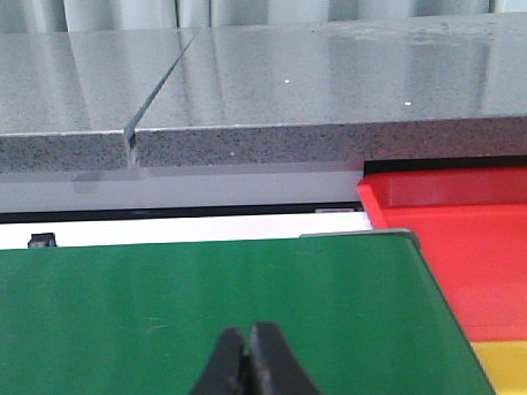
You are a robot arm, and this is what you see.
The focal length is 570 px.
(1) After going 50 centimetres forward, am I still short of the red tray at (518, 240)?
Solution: no
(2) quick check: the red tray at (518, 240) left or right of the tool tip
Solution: right
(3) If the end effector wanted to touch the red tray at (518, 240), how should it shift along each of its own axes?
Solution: right 23.4 centimetres; down 12.3 centimetres; forward 36.2 centimetres
